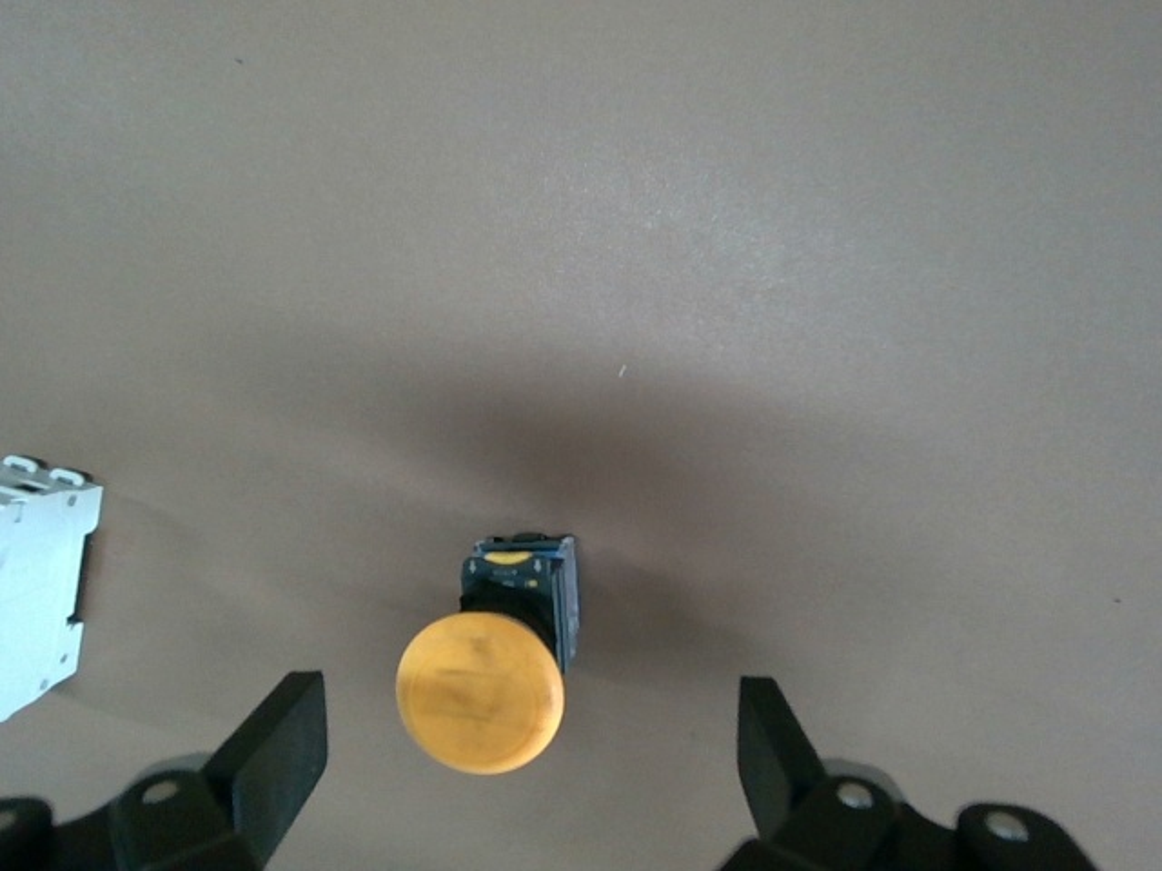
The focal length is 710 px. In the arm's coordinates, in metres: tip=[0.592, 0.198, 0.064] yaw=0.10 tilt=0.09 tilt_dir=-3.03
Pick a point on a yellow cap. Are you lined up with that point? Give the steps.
Yellow cap: pixel (478, 681)
Spot straight below the gripper: (539, 693)
Error right in the image: about -0.011 m
Error up in the image: about 0.009 m
Image right, in the arm's axes = (cos(yaw), sin(yaw)) = (cos(0.10), sin(0.10)) = (0.995, 0.100)
Image up, in the arm's axes = (-sin(yaw), cos(yaw)) = (-0.100, 0.995)
Move = error right * image right + error up * image up = -0.011 * (0.995, 0.100) + 0.009 * (-0.100, 0.995) = (-0.012, 0.008) m
Target = tip + move = (0.592, 0.198) + (-0.012, 0.008) = (0.580, 0.206) m
Length of the move = sqrt((-0.012)^2 + 0.008^2) = 0.014 m
Lined up (within 0.02 m)? 0.014 < 0.02, so yes
